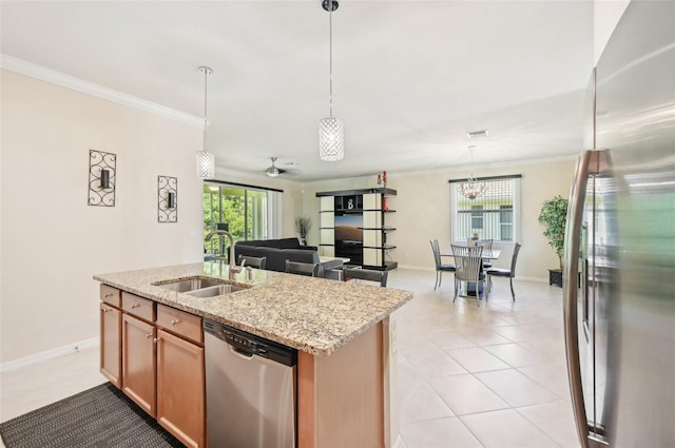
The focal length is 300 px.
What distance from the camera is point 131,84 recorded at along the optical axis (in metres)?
2.99

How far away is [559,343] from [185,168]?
482 centimetres

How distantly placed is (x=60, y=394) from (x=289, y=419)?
227 cm

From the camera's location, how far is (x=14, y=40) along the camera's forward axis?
230cm

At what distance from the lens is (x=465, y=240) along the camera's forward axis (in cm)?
720

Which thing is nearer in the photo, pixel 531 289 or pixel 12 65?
pixel 12 65

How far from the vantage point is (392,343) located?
1653 mm

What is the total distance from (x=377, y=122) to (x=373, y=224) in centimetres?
419

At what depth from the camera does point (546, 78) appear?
9.35ft

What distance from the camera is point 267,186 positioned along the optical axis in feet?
28.4

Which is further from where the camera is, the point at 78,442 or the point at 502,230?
the point at 502,230

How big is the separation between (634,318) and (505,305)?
4656mm

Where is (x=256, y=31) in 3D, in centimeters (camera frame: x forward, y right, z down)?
(216, -59, -141)

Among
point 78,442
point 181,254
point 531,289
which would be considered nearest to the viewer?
point 78,442

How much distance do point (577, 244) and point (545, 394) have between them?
7.24 ft

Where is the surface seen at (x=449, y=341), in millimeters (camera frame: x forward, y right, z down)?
(3232, 1223, 1274)

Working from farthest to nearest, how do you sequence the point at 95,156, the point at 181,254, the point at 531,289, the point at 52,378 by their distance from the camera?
the point at 531,289 → the point at 181,254 → the point at 95,156 → the point at 52,378

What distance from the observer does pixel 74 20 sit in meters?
2.07

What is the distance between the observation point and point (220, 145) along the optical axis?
17.3 ft

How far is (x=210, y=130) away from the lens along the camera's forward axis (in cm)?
442

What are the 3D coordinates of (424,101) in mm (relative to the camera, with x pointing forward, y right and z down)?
(3398, 996, -1400)

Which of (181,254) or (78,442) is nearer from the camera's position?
(78,442)

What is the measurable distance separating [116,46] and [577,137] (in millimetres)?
6046
